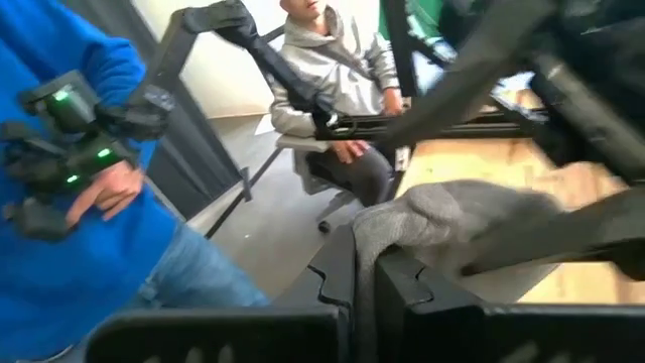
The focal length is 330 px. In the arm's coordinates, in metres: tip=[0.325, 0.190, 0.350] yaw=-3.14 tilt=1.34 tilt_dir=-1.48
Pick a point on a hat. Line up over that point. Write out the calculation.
Hat: at (404, 227)
Spot straight below the gripper: below the image
Offset right in the image: about 0.016 m
Offset up in the image: about -0.007 m (measured parallel to the ground, though from here the point appears above the landing spot)
Image right, in the arm's axes = (cos(yaw), sin(yaw)) = (cos(-3.14), sin(-3.14)) = (-1.000, -0.002)
Image up, in the arm's axes = (-sin(yaw), cos(yaw)) = (0.002, -1.000)
Move = offset right * image right + offset up * image up = 0.016 * (-1.000, -0.002) + (-0.007) * (0.002, -1.000) = (-0.016, 0.007) m
New position = tip + move = (0.325, 0.190) + (-0.016, 0.007) = (0.309, 0.197) m
Distance to move = sqrt((-0.016)^2 + 0.007^2) = 0.017 m
Already lined up (within 0.02 m)? 0.017 < 0.02, so yes
